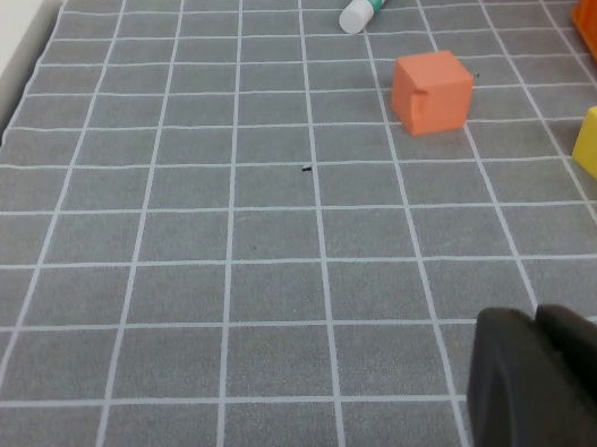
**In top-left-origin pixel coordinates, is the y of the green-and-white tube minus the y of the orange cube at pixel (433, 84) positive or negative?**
negative

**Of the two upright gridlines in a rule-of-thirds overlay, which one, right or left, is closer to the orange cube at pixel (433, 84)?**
right

